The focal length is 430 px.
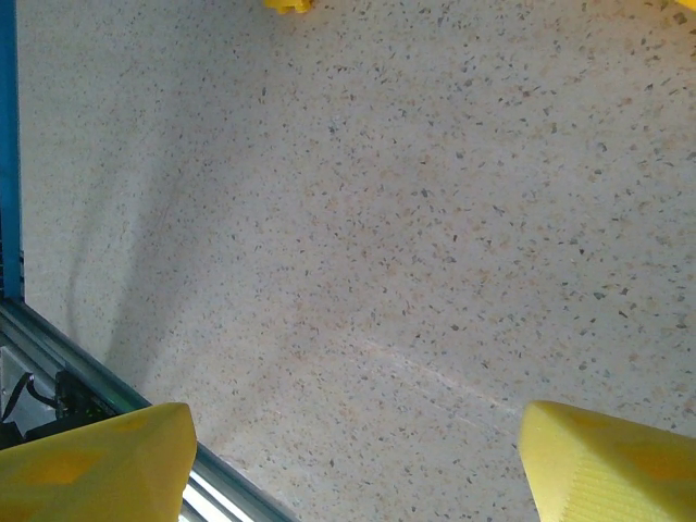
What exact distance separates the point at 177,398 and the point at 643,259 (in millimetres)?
371

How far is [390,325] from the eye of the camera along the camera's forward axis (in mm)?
252

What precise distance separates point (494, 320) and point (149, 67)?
336mm

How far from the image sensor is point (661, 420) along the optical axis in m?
0.182

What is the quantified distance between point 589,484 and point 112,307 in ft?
1.511

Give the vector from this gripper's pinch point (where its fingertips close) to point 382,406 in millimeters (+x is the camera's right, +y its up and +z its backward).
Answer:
(19, -52, -170)

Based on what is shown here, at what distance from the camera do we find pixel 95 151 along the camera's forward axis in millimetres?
414

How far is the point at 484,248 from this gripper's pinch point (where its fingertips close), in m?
0.147

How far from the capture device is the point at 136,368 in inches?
16.57

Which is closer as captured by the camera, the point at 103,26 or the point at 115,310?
the point at 103,26

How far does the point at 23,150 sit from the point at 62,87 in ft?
0.413

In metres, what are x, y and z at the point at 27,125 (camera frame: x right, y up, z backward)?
(-0.375, 0.163, -0.491)

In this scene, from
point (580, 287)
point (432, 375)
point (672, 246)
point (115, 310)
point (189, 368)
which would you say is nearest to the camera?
point (672, 246)

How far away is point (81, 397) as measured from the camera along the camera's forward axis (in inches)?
18.73

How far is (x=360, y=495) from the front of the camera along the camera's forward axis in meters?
0.281

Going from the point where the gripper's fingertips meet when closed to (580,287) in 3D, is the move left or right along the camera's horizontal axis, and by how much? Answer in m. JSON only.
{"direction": "right", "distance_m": 0.104}

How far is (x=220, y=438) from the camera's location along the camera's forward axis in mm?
358

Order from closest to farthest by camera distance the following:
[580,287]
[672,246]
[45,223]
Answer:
[672,246]
[580,287]
[45,223]

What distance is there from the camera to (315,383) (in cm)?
29.0

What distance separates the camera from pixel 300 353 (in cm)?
29.5

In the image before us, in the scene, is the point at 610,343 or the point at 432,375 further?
the point at 432,375

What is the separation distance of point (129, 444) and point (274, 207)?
0.764ft

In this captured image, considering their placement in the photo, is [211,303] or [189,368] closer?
[211,303]

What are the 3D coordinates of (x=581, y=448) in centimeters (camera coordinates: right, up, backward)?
(3.8, -3.0, -7.0)

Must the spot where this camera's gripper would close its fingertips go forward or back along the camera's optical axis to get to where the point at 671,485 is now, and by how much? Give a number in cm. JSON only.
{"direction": "back", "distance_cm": 3.4}

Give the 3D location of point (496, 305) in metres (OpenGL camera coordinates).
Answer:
(0.075, -0.020, -0.216)

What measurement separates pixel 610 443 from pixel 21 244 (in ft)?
2.376
